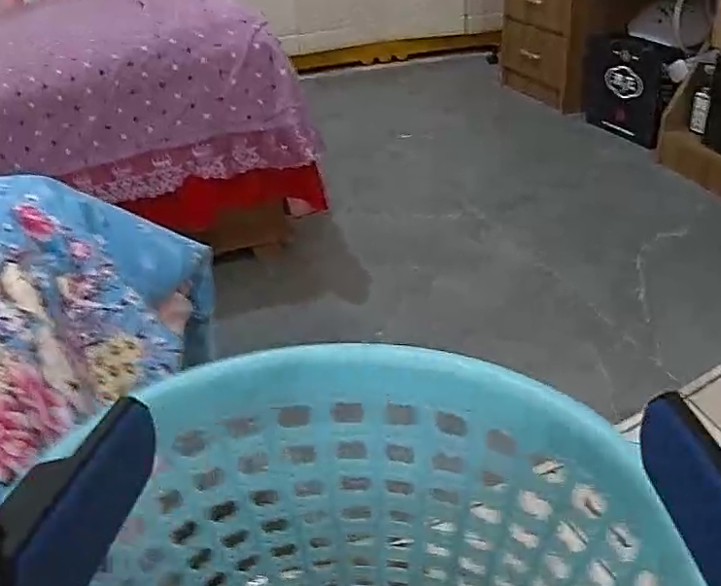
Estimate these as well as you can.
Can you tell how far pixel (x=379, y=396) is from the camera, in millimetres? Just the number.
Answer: 258
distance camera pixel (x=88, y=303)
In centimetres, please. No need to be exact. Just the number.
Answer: 39
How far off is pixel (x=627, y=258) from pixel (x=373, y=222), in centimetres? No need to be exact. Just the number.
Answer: 57
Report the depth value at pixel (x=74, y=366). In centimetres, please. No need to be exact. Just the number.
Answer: 34
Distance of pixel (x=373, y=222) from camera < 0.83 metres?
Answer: no
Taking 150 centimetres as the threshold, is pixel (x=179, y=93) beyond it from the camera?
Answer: no
